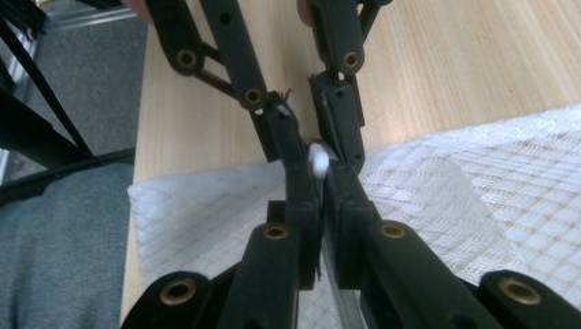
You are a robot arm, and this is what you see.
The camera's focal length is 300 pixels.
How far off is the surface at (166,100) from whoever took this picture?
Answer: Approximately 160 millimeters
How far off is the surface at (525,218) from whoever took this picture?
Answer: Approximately 121 millimeters
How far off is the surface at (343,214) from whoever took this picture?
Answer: Approximately 72 millimeters
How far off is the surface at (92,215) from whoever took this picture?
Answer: Approximately 185 millimeters
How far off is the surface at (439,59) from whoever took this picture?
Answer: Approximately 149 millimeters
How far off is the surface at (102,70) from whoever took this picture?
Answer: Approximately 983 millimeters
